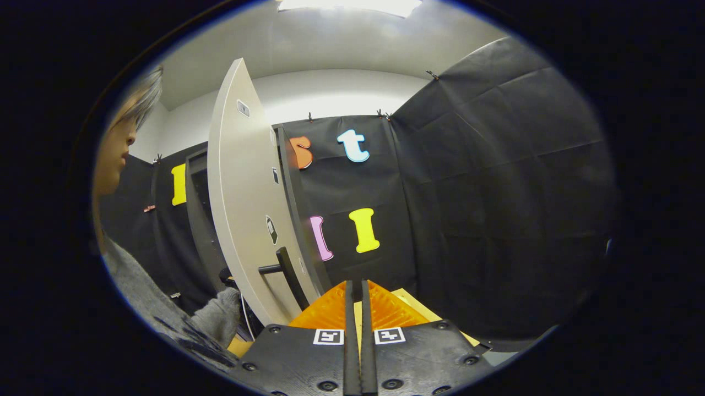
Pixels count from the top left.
does the camera sit more than 47 centimeters from the spot at pixel (416, 204) Answer: yes
does the camera sit more than 200 centimeters from the spot at pixel (429, 183) Answer: no
does the camera sit more than 100 centimeters from the spot at pixel (449, 158) Answer: no
does the camera sit more than 8 centimeters from the spot at pixel (220, 135) Answer: yes
does the camera sit more than 5 centimeters from the spot at pixel (247, 295) Answer: yes
